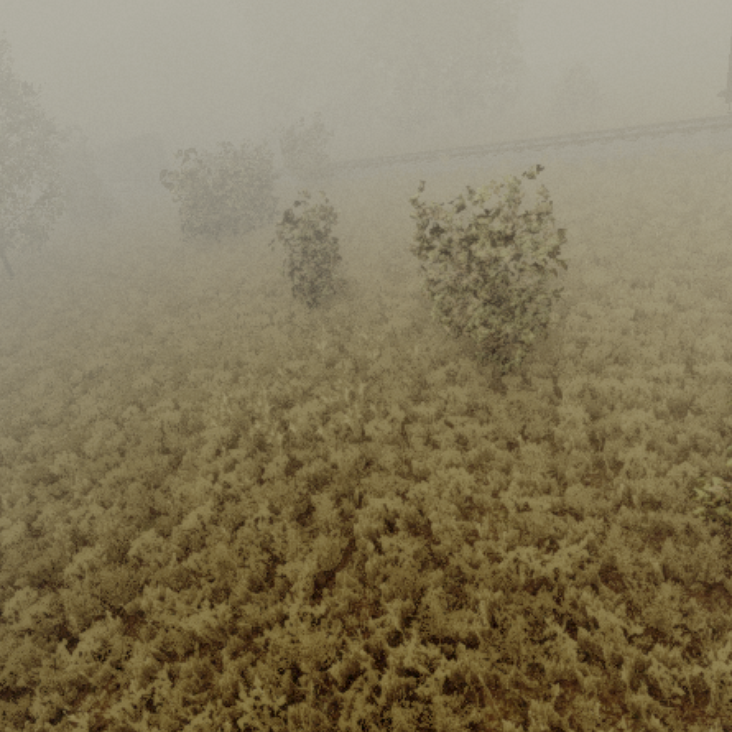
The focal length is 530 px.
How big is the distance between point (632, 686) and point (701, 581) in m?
1.71

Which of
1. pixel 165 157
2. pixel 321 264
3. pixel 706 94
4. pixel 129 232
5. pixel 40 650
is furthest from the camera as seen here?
pixel 165 157

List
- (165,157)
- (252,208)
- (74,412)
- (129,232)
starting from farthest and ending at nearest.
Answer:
1. (165,157)
2. (129,232)
3. (252,208)
4. (74,412)

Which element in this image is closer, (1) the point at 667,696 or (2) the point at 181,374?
(1) the point at 667,696

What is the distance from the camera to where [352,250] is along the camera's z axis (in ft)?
68.6

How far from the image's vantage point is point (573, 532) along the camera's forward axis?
750cm

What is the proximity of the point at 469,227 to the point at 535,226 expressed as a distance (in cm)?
121

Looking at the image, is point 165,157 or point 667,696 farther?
point 165,157

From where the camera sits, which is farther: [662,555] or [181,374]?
[181,374]

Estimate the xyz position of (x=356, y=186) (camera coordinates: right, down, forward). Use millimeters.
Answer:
(-681, -10814, 31416)

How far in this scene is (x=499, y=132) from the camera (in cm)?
3373

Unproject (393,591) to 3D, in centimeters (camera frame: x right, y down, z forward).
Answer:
(35, 302, 717)

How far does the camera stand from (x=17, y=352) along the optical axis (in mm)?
18570

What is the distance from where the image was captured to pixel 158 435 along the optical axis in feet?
38.1

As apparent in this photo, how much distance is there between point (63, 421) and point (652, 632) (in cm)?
1351

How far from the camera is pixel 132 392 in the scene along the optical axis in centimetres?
1363

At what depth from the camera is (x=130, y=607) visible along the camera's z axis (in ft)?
26.2

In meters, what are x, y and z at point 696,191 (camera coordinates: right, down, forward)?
(10.45, -5.58, 17.35)

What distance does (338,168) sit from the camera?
35.0m

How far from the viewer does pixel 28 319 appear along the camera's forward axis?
22.9 m

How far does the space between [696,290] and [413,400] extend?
701 cm
